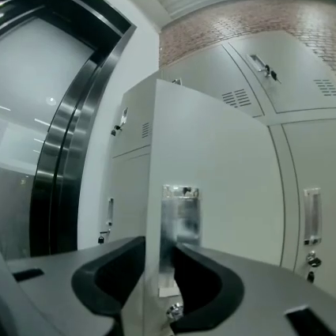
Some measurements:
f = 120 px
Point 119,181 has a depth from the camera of 43 cm.
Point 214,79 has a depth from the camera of 33 cm.
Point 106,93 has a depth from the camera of 57 cm.
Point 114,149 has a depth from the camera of 51 cm.
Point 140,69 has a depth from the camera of 98 cm.
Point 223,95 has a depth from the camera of 30 cm.
